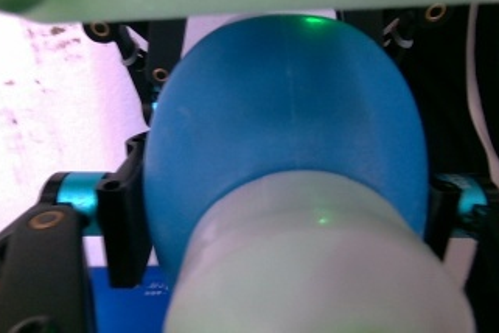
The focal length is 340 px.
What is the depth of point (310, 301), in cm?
5.1
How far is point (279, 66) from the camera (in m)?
0.084
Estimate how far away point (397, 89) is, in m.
0.087
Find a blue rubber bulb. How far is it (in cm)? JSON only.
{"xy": [288, 98], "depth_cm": 8.2}
